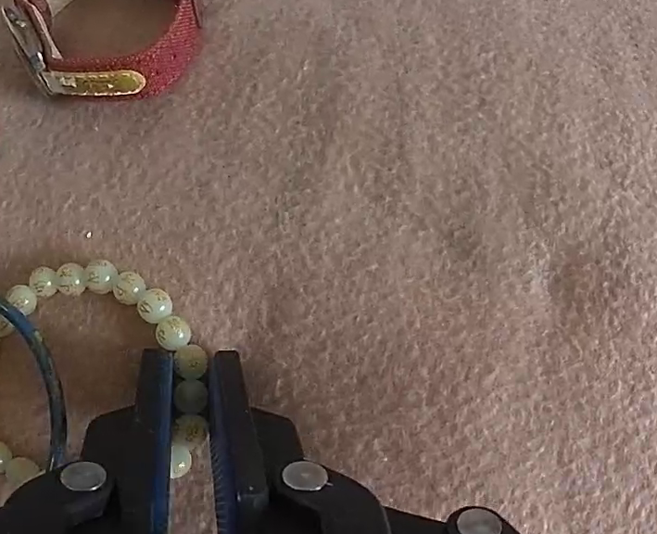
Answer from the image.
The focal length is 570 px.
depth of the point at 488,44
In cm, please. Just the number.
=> 15.9
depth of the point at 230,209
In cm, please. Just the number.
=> 13.5
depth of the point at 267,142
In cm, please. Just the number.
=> 14.3
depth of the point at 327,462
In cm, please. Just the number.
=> 11.7
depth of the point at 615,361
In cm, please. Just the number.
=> 12.8
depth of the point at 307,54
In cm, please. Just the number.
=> 15.3
